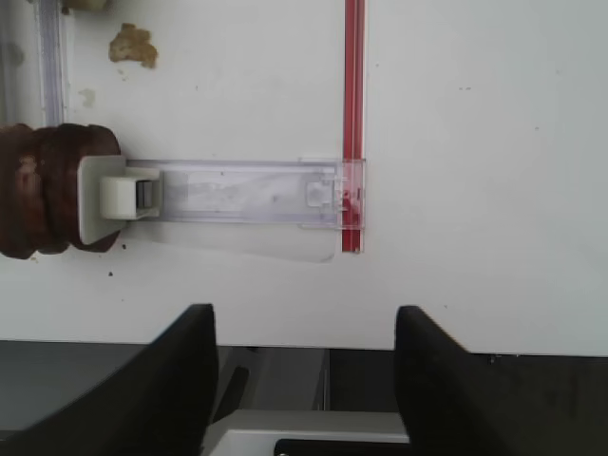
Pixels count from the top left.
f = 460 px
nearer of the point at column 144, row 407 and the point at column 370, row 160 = The point at column 144, row 407.
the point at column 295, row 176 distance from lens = 26 centimeters.
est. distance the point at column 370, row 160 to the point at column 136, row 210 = 12 centimeters.
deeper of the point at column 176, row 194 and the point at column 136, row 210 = The point at column 176, row 194.
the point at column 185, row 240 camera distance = 26 centimeters.
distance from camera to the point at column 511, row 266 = 26 centimeters.
